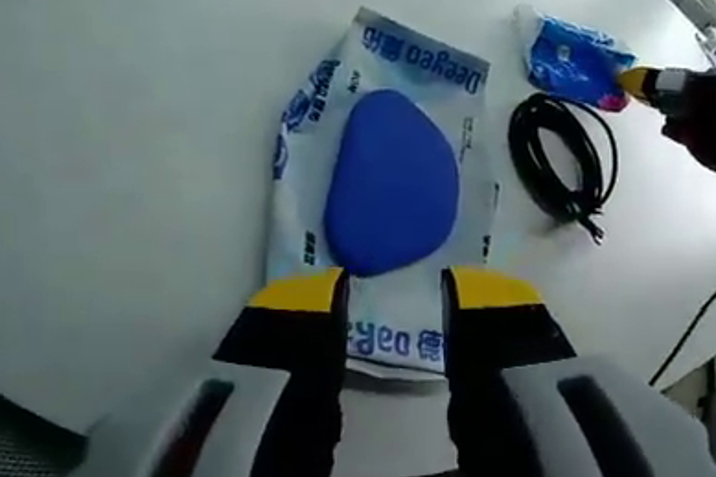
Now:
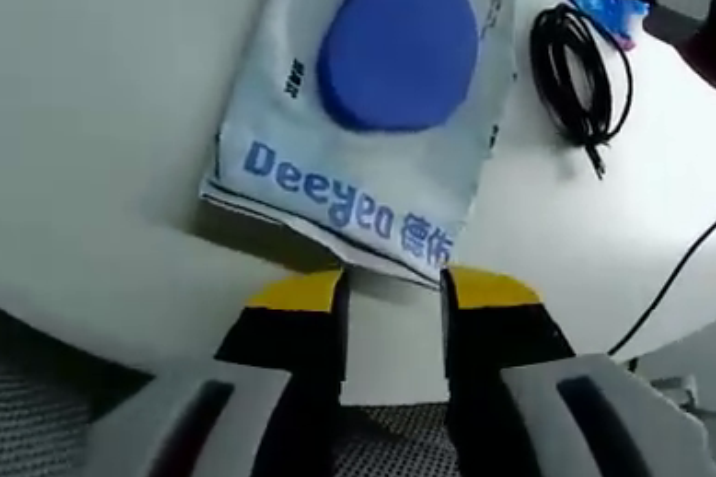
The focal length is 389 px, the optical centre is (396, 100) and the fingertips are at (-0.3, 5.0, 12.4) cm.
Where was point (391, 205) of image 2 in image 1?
[405, 329]
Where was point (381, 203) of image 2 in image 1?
[397, 329]
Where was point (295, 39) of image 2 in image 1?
[303, 215]
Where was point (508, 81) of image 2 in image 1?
[492, 194]
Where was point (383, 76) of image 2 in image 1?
[381, 224]
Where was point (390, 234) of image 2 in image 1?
[408, 350]
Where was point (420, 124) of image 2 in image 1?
[419, 254]
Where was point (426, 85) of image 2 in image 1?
[418, 221]
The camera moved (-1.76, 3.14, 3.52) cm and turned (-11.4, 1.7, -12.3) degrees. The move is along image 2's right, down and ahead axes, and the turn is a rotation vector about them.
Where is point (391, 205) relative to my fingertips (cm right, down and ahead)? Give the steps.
In image 1: (405, 329)
Lens distortion: too large to triangulate
Estimated depth ≈ 13.6 cm
Right of the camera = (x − centre x) × depth / focal length = (391 − 396) × 13.6 / 389 = -0.2 cm
Down from the camera = (y − centre y) × depth / focal length = (205 − 100) × 13.6 / 389 = 3.7 cm
From the fingertips = (right, down, depth) − fingertips = (-0.2, 3.7, 13.6) − (-0.3, 5.0, 12.4) = (0.1, -1.3, 1.2) cm
Between the fingers? maybe
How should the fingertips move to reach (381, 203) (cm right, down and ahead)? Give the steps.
In image 1: (397, 329)
Lens distortion: too large to triangulate
Estimated depth ≈ 13.4 cm
Right of the camera = (x − centre x) × depth / focal length = (381 − 396) × 13.4 / 389 = -0.5 cm
Down from the camera = (y − centre y) × depth / focal length = (203 − 100) × 13.4 / 389 = 3.5 cm
From the fingertips = (right, down, depth) − fingertips = (-0.5, 3.5, 13.4) − (-0.3, 5.0, 12.4) = (-0.2, -1.5, 1.0) cm
Between the fingers? maybe
